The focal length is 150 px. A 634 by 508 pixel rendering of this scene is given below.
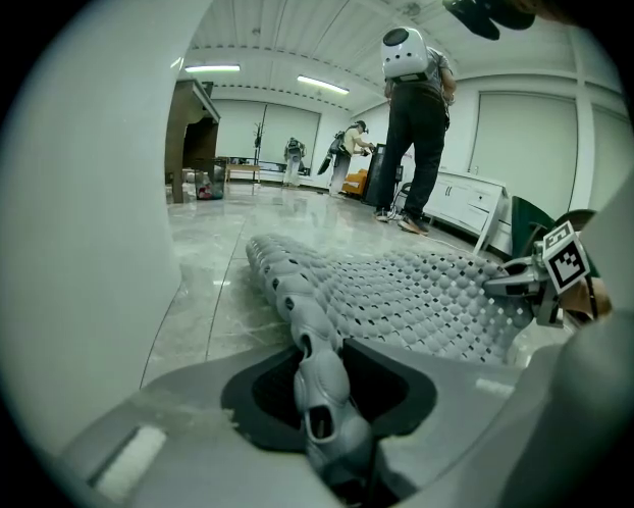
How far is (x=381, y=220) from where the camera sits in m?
1.05

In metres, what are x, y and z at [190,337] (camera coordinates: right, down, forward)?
(-0.143, 0.092, 0.131)

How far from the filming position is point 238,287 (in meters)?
0.22

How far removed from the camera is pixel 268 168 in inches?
152.03

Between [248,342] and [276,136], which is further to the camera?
[276,136]

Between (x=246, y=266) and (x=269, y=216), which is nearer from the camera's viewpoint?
(x=246, y=266)

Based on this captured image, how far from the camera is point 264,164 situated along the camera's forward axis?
12.400 ft

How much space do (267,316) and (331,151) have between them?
7.983ft

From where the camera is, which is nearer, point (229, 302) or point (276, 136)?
point (229, 302)

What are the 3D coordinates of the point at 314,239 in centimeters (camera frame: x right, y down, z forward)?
(-0.8, -4.6, 47.5)

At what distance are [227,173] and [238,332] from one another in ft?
13.67

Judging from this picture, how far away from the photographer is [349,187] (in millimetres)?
3000

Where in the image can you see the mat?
(420, 292)

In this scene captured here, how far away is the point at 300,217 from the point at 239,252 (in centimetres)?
43.0

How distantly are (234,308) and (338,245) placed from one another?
0.34 meters

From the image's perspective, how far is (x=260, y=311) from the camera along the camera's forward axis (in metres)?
0.19

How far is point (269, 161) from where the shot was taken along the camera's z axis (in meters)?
3.79

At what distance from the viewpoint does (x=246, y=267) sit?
27.4 cm
